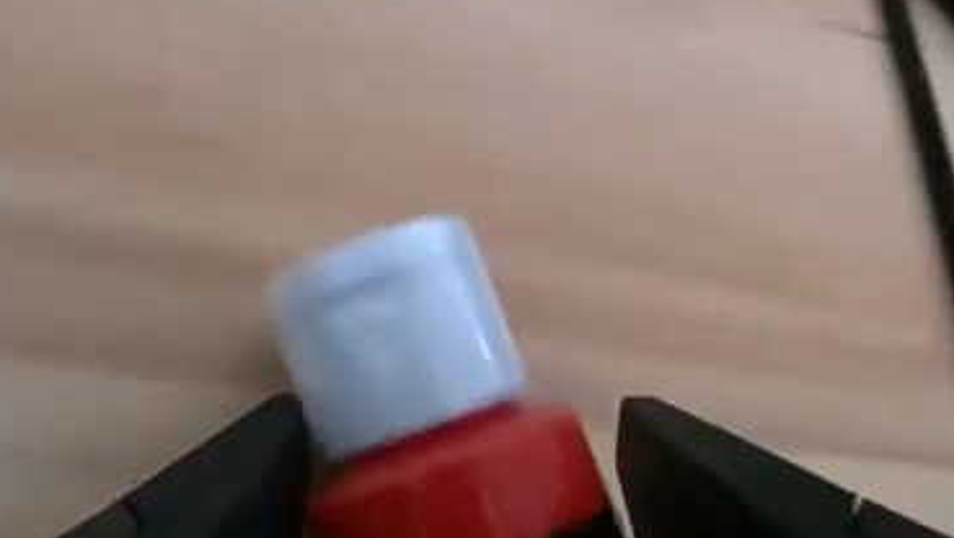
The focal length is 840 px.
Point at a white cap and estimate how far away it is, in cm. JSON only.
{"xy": [383, 329], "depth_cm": 9.6}
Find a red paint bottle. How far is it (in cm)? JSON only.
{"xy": [448, 500], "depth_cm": 9.0}
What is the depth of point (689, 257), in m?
0.143
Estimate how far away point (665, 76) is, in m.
0.152
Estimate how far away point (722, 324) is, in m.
0.142
